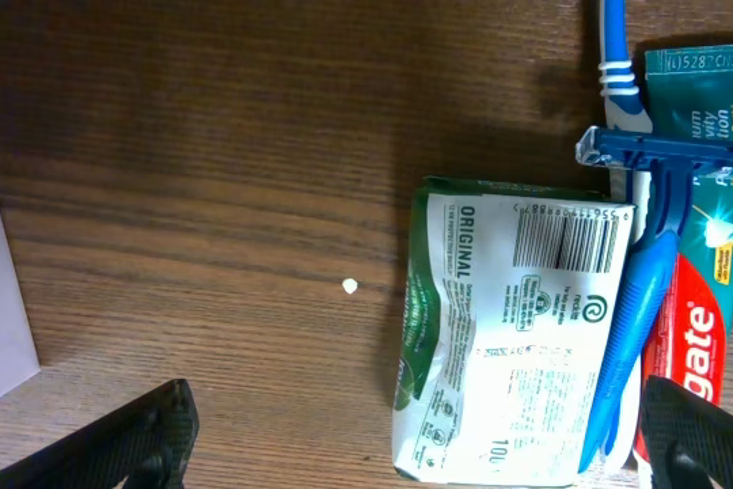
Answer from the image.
[request] How far ahead of the fingertips is the toothpaste tube seen at x=711, y=83, measured along the gripper's pointing direction?
[reply] 55 millimeters
[request] left/right distance from the fingertips to the toothpaste tube seen at x=711, y=83
[reply] right by 83 millimeters
[request] Up or down relative to the camera picture to get the arm pointing at the toothpaste tube seen at x=711, y=83?
[reply] up
[request] Would a move to the left bring the gripper in line with the blue razor seen at x=675, y=160? True or false?
[reply] false
[request] How far ahead of the fingertips, in the direction they point, is the blue razor seen at x=675, y=160?
[reply] 36 millimeters
[request] Using the camera on my hand, how far up or down is the blue razor seen at x=675, y=160 from where I point?
[reply] up by 45 millimeters
